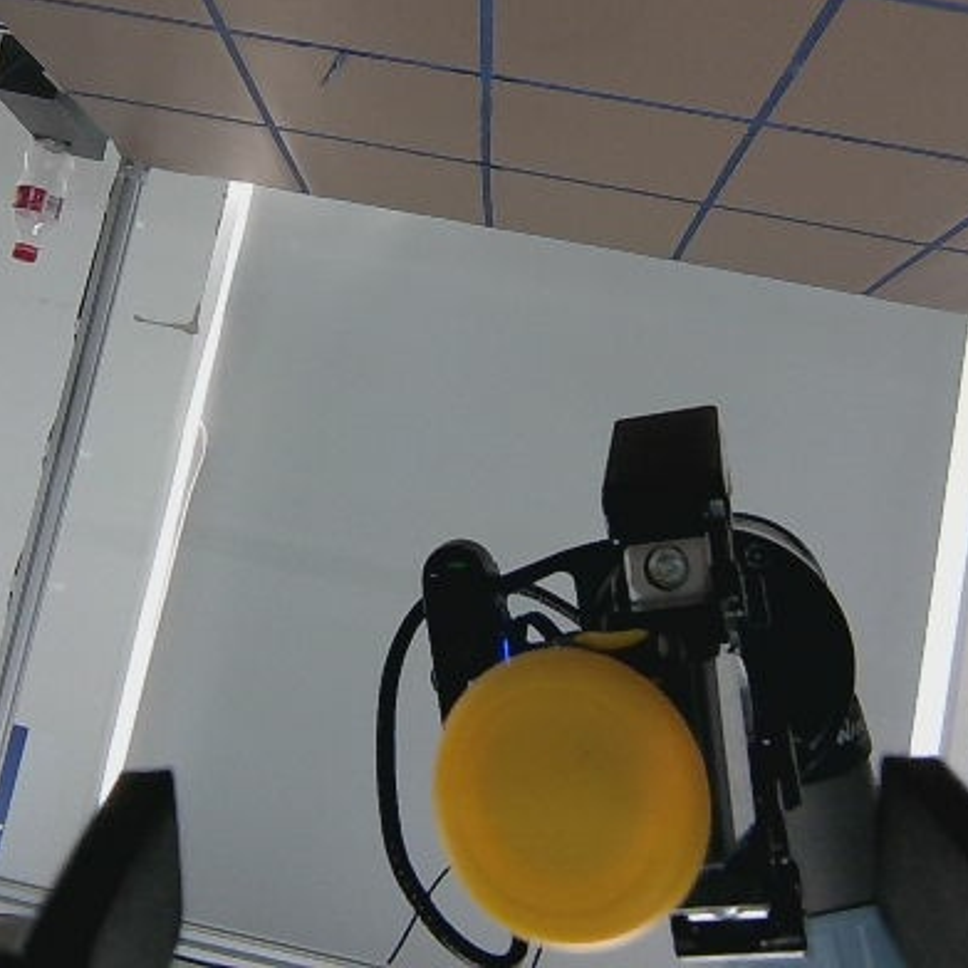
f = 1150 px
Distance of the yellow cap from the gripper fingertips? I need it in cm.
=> approximately 2.9 cm
